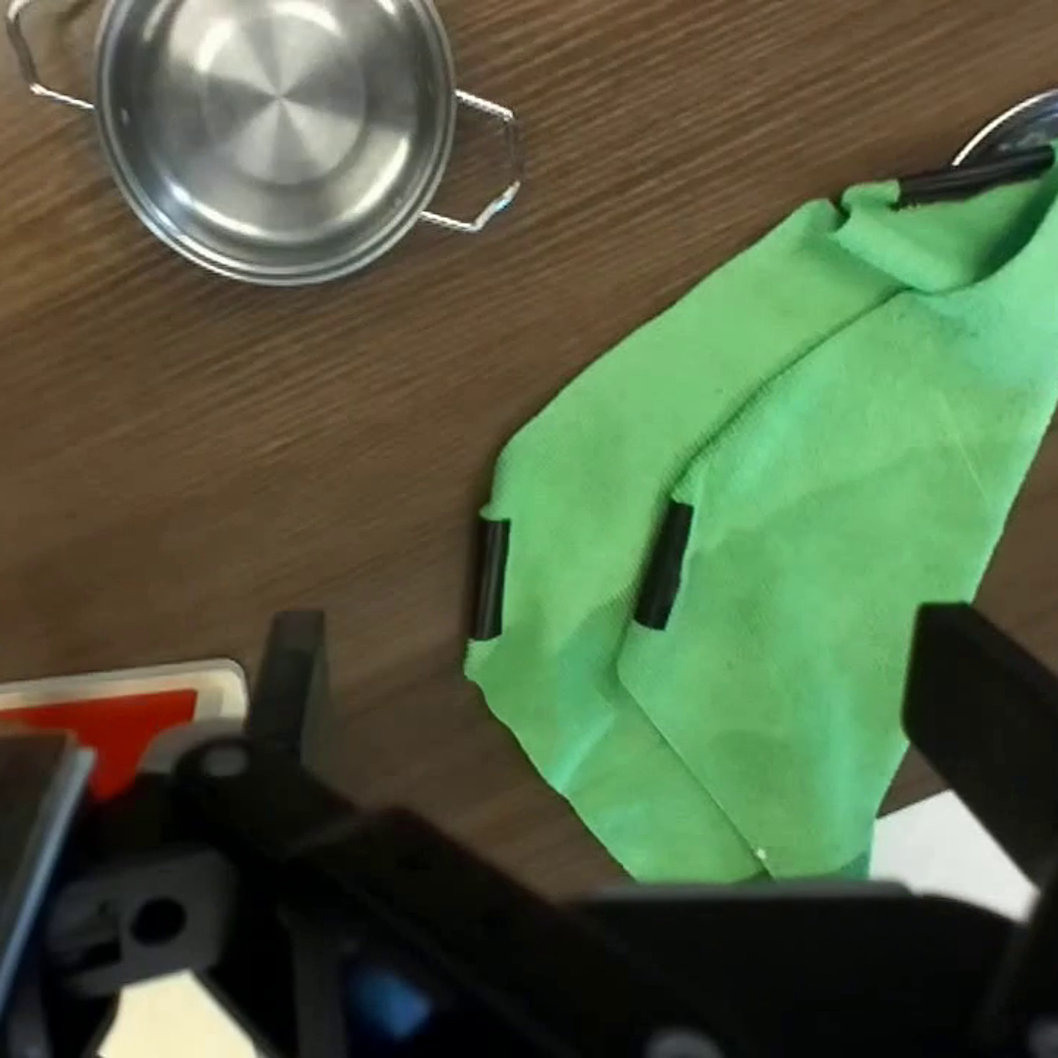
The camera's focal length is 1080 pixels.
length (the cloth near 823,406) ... 27.5 cm
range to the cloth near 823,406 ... 38.3 cm
